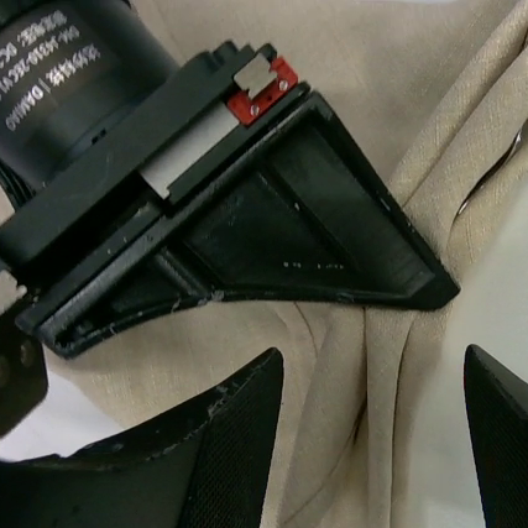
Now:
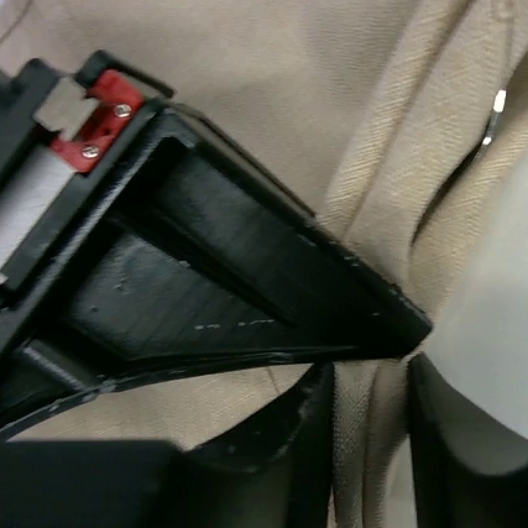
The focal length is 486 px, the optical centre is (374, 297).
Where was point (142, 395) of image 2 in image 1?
[191, 337]
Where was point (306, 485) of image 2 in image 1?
on the gripper
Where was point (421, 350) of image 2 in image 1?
[447, 304]
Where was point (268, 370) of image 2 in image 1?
[313, 317]
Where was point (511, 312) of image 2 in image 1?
[523, 276]
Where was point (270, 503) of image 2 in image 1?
on the gripper
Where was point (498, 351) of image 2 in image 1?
[511, 306]
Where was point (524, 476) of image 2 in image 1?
on the gripper
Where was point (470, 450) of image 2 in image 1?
on the gripper
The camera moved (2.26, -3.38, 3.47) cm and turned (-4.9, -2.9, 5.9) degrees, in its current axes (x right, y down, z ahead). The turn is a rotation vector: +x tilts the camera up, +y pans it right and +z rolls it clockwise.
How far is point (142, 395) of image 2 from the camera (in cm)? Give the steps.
Match in image 1: (191, 337)
Lens distortion: small
Corrected for the turn = (191, 337) rotated by (4.9, 2.9, -5.9) degrees = (222, 312)
Disparity in y = 312 - 395 = -83 px
Pixels from centre = 312 - 297 = 15 px
Depth = (focal length * move down - pixels from centre * move ahead) / disparity = (486 * (-3.38) - 15 * 3.47) / (-83) = (-1642.68 - 52.05) / (-83) = -1694.73 / (-83) = 20.4 cm
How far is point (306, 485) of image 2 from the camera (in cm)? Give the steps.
Match in image 1: it moves with the camera, so can't triangulate
Depth ~ 8.1 cm
